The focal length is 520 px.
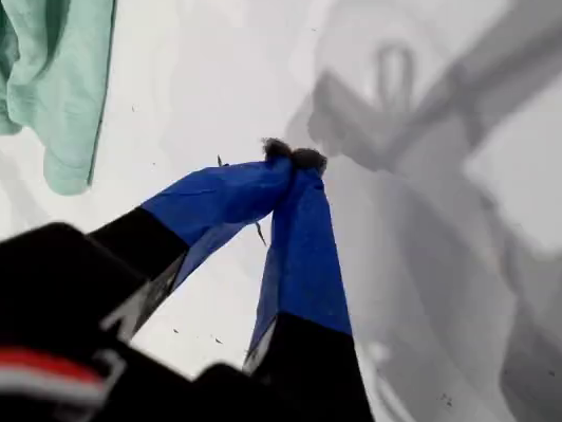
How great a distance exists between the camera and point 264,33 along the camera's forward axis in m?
0.157

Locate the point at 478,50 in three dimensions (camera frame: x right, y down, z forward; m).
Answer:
(0.046, -0.037, 0.121)

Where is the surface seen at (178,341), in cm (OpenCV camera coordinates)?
(-4.8, 6.1, 24.2)

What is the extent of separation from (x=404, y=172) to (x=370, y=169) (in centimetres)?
1.1

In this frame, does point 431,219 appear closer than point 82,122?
Yes

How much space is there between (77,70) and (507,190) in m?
0.170

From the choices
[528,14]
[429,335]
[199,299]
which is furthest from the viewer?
[199,299]

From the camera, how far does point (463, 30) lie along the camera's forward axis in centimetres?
12.2

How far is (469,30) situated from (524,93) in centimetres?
1.9

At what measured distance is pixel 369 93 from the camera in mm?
142

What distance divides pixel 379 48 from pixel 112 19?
0.113m

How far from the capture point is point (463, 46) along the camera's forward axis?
12.3 cm

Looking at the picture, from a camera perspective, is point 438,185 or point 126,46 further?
point 126,46

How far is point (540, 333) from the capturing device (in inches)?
5.33

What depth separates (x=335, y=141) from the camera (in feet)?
0.507

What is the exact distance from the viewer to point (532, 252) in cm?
12.9

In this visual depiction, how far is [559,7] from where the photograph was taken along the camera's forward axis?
0.109 metres

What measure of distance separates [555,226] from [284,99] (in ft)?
0.270

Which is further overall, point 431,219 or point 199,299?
point 199,299

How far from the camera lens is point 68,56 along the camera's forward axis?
21.3 centimetres

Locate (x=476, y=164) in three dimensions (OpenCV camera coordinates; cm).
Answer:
(4.9, -1.2, 13.1)

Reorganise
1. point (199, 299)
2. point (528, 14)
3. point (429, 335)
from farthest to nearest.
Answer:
1. point (199, 299)
2. point (429, 335)
3. point (528, 14)
